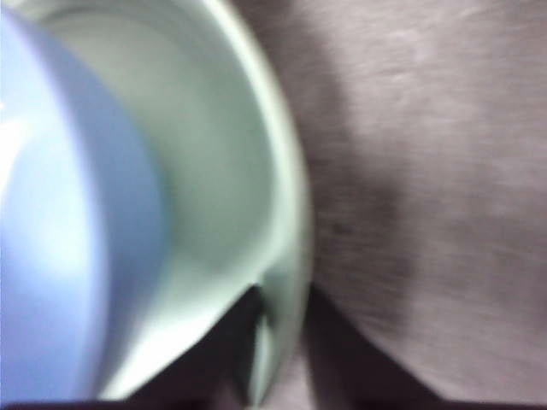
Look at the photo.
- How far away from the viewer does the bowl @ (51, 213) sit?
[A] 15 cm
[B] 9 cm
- [A]
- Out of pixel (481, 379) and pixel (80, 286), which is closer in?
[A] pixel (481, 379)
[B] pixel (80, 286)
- [A]
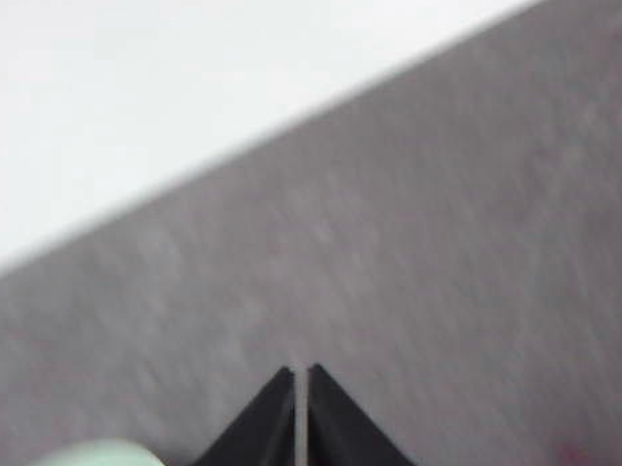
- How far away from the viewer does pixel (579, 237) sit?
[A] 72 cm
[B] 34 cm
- [B]
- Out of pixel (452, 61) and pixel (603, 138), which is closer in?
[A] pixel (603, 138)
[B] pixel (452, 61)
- [A]
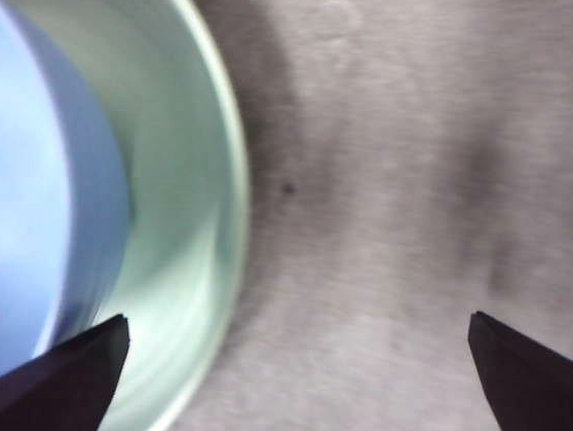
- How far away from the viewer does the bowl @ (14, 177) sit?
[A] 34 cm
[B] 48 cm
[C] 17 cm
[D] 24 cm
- [C]
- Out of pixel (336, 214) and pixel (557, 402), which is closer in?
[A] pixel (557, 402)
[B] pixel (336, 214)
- [A]
